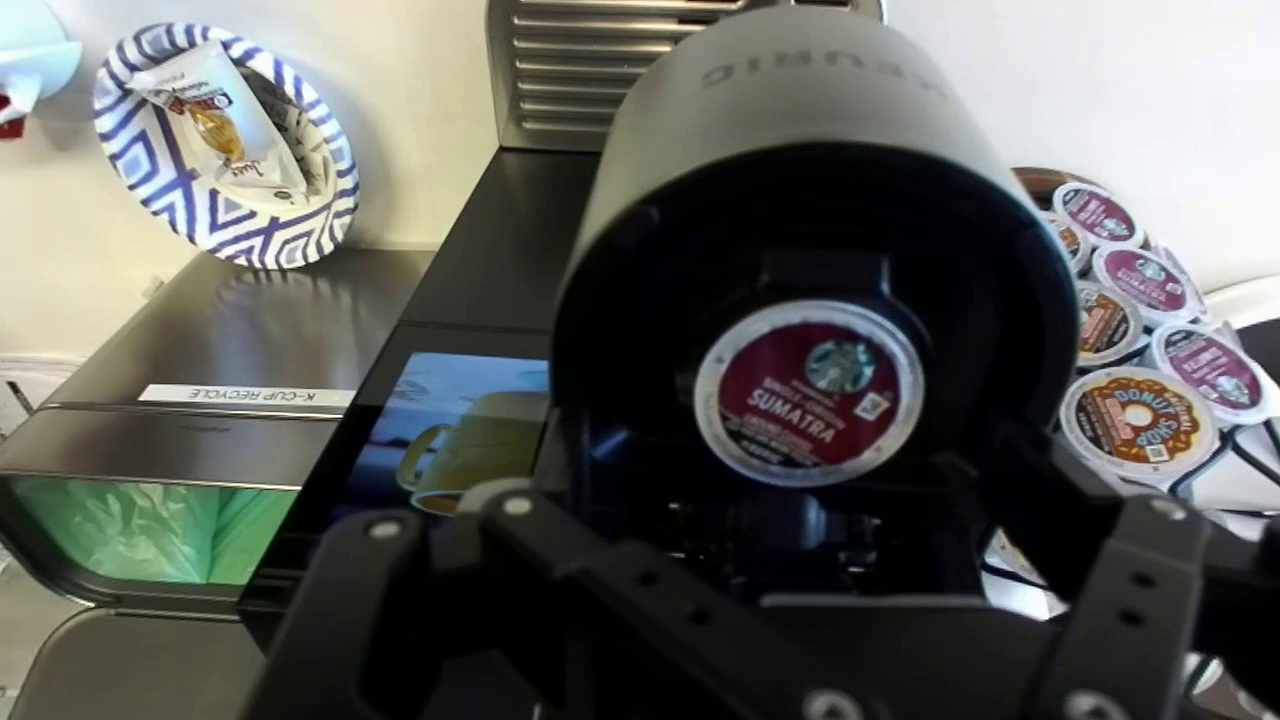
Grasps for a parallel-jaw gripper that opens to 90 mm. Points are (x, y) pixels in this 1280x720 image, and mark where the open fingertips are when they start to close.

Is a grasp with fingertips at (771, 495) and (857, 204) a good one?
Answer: No

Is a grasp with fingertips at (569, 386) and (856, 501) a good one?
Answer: No

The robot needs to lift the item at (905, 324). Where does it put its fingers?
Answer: [[623, 411], [1014, 335]]

